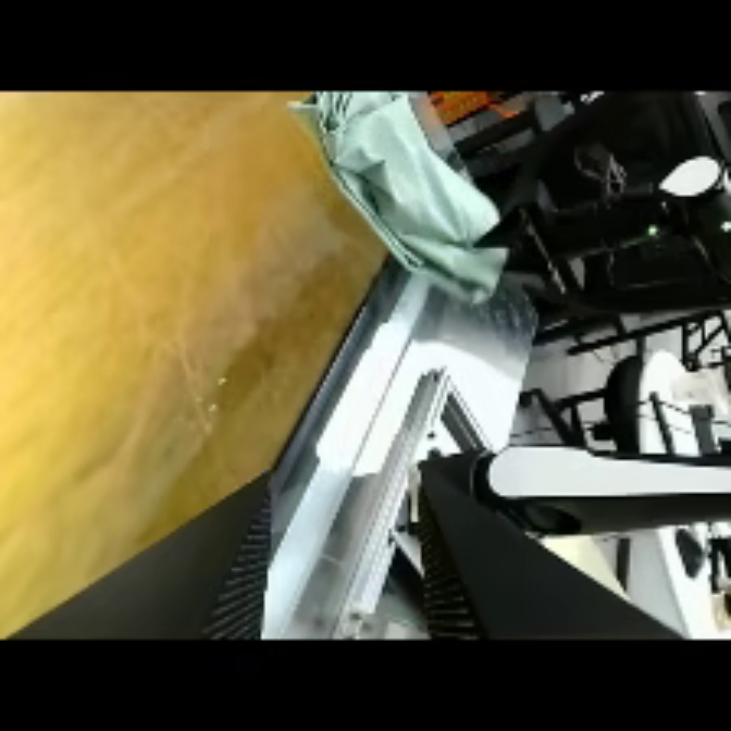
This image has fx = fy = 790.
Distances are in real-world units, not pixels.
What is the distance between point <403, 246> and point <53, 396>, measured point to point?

The segment joining point <403, 246> and point <53, 396> has a length of 0.52 m.

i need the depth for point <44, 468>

The range from the camera to point <44, 468> is 0.50 m.

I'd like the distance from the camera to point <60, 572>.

The picture puts point <60, 572> at a depth of 0.49 m.

